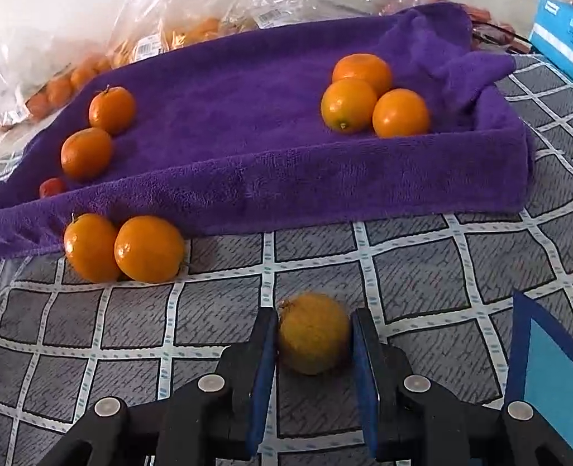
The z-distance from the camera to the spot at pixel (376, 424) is 67 mm.
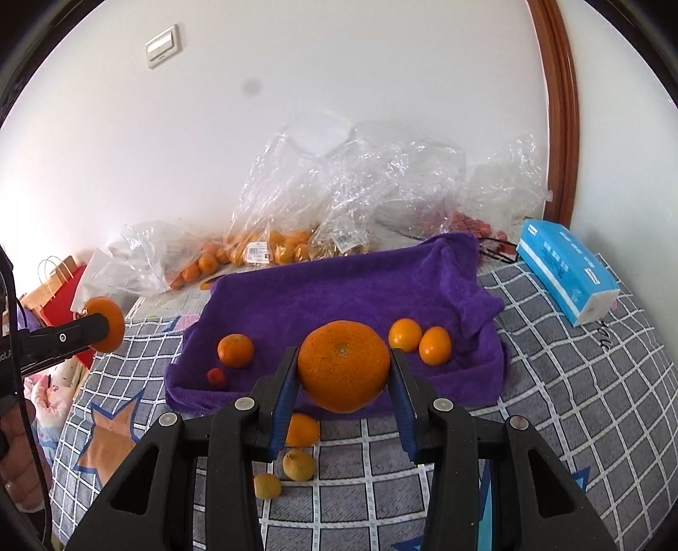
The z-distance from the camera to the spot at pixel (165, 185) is 455 mm.
